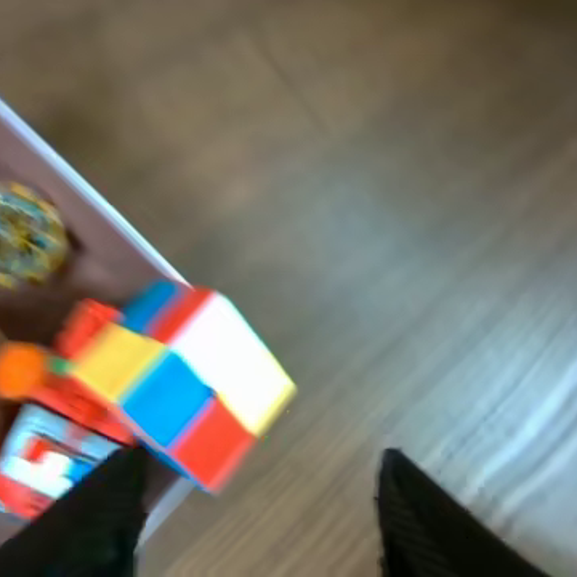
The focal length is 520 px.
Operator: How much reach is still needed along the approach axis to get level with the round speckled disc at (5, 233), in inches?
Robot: It's 6.5 in.
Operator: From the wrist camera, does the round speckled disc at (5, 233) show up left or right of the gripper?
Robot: Left, as far as I can tell.
